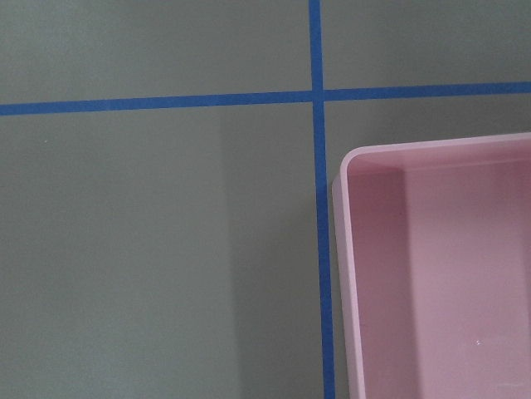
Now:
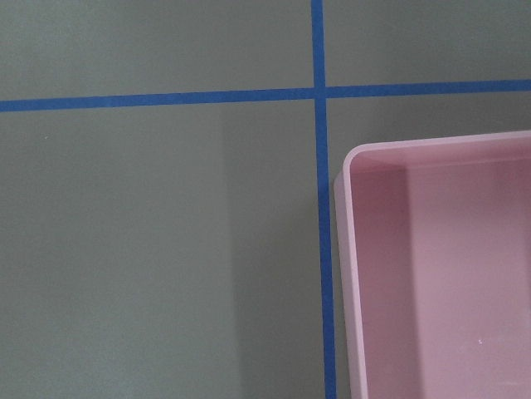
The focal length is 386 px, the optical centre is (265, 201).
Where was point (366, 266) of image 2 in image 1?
[364, 268]
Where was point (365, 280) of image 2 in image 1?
[363, 282]
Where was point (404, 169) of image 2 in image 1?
[402, 172]
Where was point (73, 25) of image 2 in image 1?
[72, 29]
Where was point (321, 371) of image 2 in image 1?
[320, 372]
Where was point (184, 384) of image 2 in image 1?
[184, 386]
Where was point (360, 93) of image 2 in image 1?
[358, 96]
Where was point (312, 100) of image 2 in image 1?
[310, 104]
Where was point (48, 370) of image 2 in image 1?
[48, 372]
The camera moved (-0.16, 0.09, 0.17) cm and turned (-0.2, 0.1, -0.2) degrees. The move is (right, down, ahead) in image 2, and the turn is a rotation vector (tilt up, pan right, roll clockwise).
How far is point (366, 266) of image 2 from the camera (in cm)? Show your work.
In image 1: (364, 268)
Lens distortion: small
With the camera's turn undone = (364, 268) rotated by (0.2, -0.1, 0.2) degrees = (363, 267)
Parallax in x = 363 − 366 = -3 px, too small to triangulate
Depth ≈ 33.7 cm
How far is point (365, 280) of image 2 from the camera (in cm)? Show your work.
In image 1: (363, 282)
Lens distortion: small
With the camera's turn undone = (363, 282) rotated by (0.2, -0.1, 0.2) degrees = (362, 281)
Parallax in x = 362 − 365 = -3 px, too small to triangulate
Depth ≈ 33.7 cm
